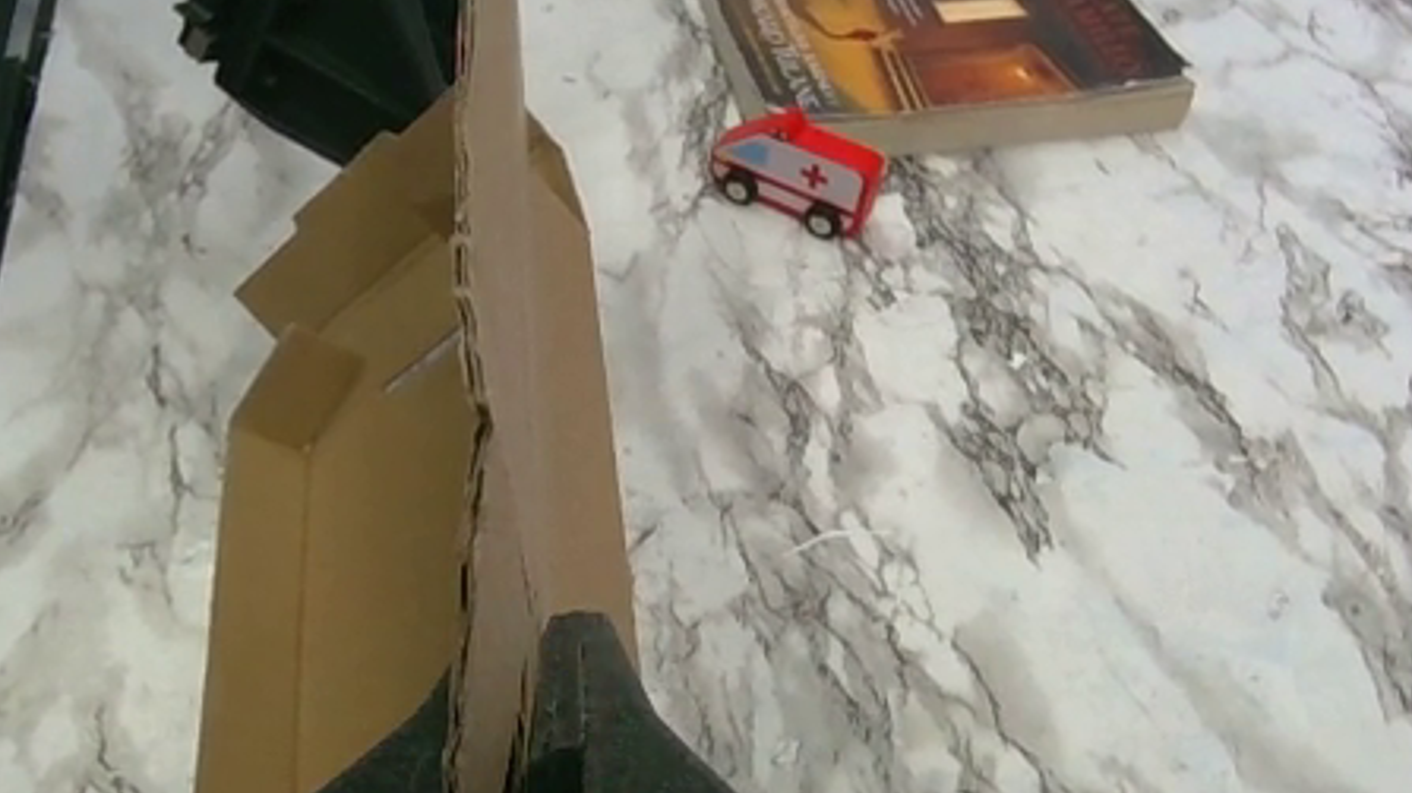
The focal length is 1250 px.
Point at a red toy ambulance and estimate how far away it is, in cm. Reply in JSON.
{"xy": [778, 159], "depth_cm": 50.4}
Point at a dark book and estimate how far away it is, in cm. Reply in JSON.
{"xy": [1006, 45], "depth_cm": 56.5}
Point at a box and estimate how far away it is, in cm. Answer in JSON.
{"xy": [421, 503], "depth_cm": 35.3}
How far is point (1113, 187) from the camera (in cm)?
54.1
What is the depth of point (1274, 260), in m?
0.519
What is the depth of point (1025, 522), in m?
0.441
